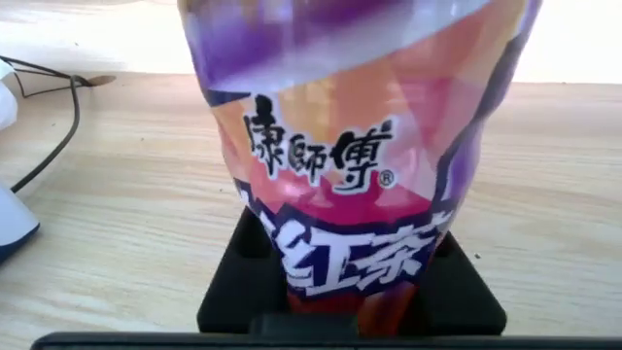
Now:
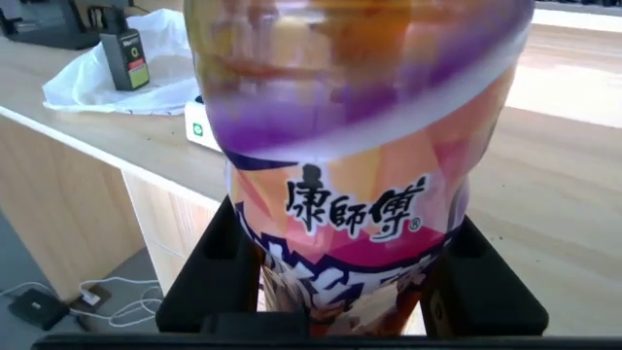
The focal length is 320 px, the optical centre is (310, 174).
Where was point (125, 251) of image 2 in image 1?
out of view
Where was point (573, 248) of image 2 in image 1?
out of view
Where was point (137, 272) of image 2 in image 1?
out of view
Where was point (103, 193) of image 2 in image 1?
out of view
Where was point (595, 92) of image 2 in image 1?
[562, 36]
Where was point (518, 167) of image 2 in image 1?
[510, 208]
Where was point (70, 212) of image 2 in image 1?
out of view
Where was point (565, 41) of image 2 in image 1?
out of view
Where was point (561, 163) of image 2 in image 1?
[569, 175]
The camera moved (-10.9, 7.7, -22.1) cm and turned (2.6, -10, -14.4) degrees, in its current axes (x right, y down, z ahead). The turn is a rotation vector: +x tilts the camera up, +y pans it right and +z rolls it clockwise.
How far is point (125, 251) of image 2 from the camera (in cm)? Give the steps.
Same point in image 1: out of view, so can't triangulate
Depth ≈ 142.1 cm
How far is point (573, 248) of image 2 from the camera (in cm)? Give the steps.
Same point in image 1: out of view, so can't triangulate
Depth ≈ 29.8 cm
